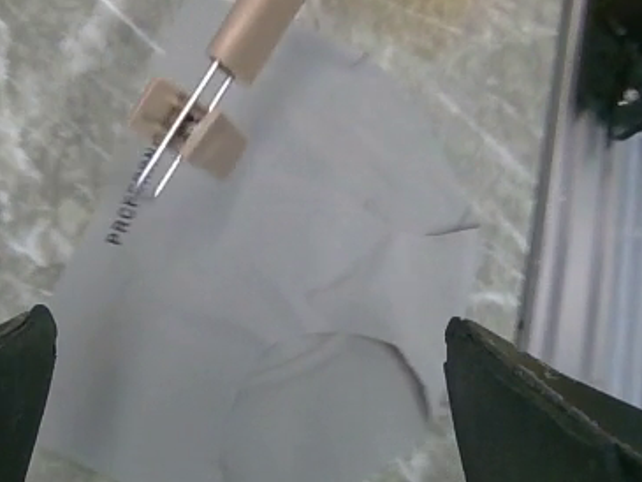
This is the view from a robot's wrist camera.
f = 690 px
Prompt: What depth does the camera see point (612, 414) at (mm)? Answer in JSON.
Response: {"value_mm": 94}

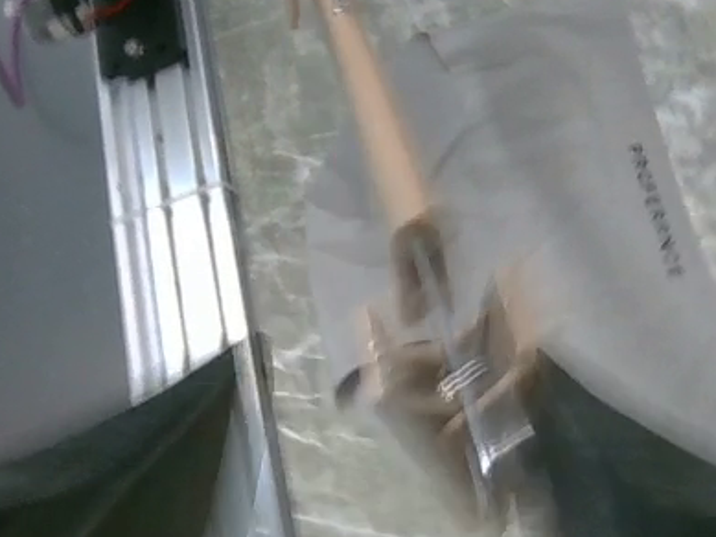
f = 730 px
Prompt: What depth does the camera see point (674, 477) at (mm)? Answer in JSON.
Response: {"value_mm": 77}

